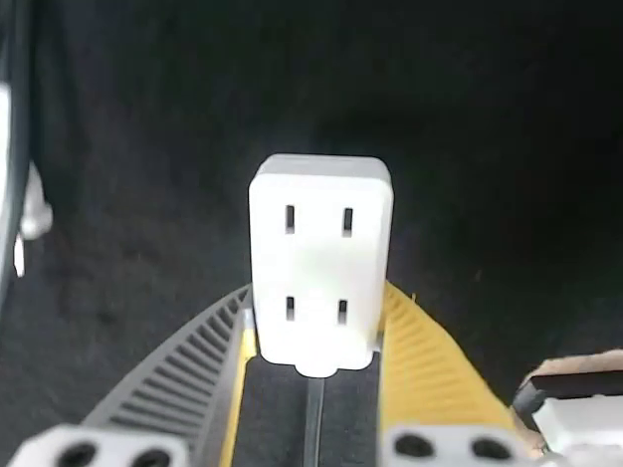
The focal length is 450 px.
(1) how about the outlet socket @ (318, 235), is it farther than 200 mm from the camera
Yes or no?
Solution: no
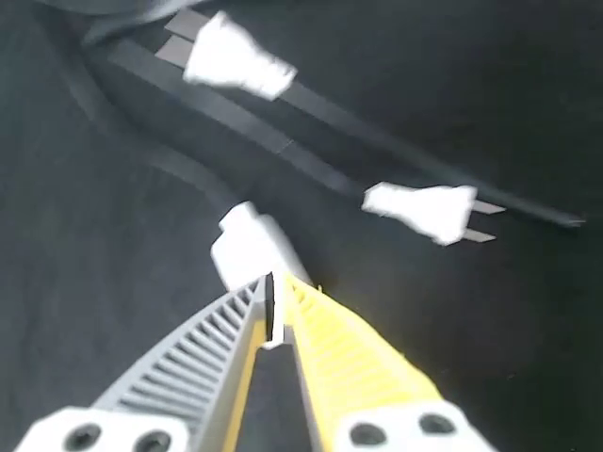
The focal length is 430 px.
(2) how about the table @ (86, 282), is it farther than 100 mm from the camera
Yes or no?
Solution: yes
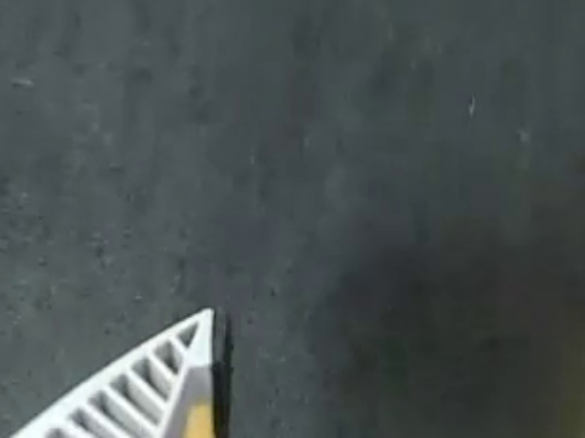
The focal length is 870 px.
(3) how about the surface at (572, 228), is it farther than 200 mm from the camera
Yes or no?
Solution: no
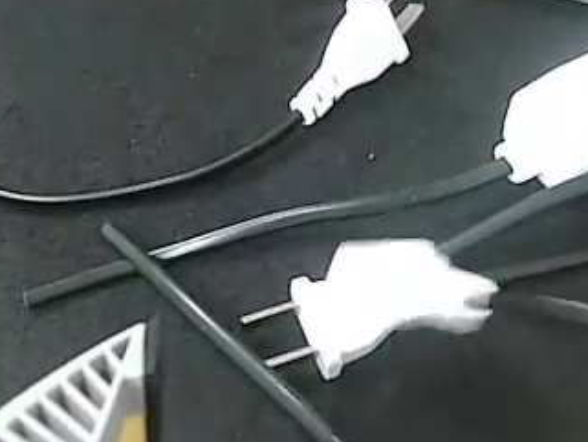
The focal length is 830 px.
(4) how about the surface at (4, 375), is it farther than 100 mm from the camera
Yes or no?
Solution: yes
